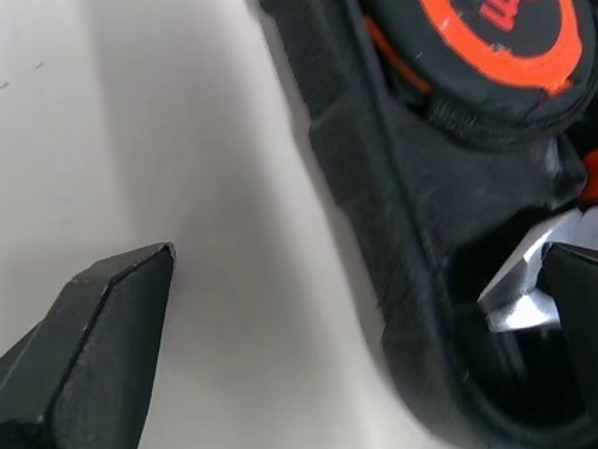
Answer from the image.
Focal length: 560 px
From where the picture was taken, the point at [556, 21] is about 10.8 centimetres away.
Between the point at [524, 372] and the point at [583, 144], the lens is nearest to the point at [524, 372].
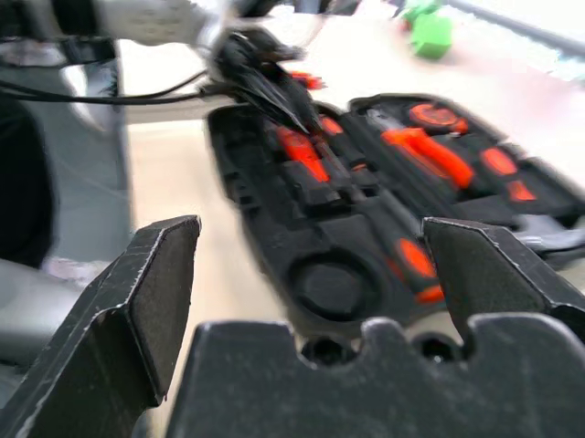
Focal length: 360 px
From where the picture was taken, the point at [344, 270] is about 23.3 centimetres away.
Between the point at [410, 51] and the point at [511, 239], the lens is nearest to the point at [511, 239].
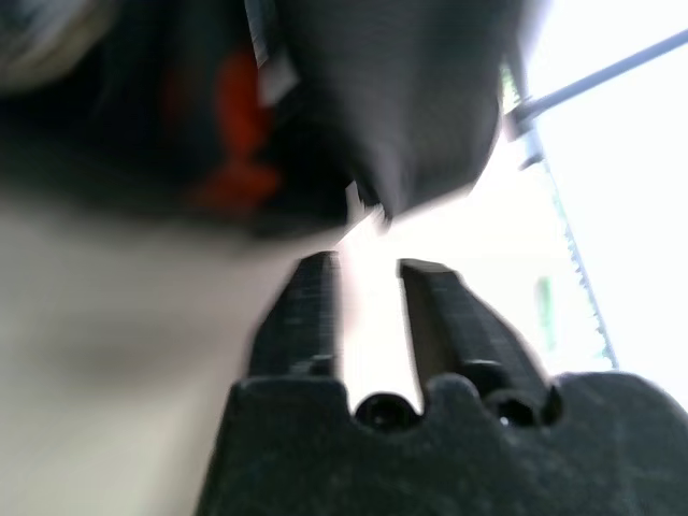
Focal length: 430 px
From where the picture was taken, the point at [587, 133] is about 77.0 centimetres away.
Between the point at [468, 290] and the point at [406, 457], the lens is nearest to the point at [406, 457].
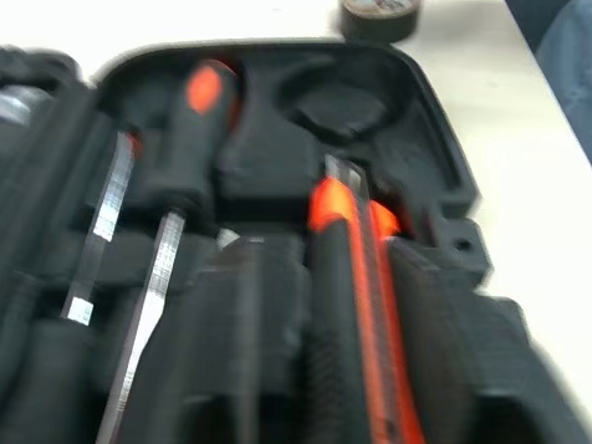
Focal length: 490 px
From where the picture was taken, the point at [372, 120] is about 18.8 centimetres away.
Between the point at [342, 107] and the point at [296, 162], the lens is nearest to the point at [296, 162].
